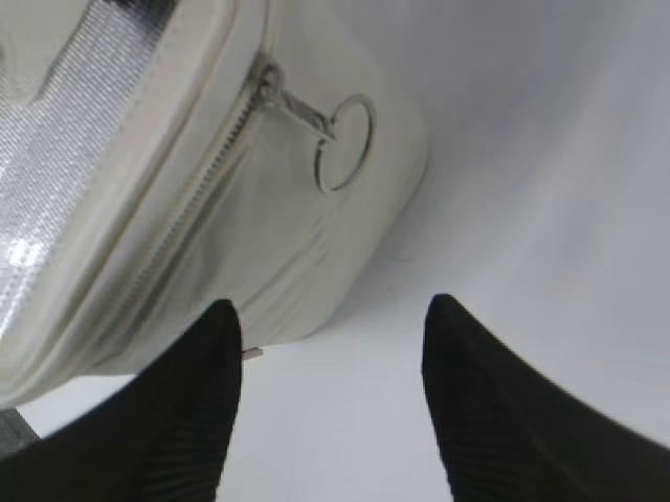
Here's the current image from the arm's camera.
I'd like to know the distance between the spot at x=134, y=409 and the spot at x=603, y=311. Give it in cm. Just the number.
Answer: 14.4
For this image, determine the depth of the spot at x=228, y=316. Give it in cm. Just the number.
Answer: 10.9
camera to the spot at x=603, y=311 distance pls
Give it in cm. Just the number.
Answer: 16.4
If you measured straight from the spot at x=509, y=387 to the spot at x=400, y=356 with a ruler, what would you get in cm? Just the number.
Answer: 11.1
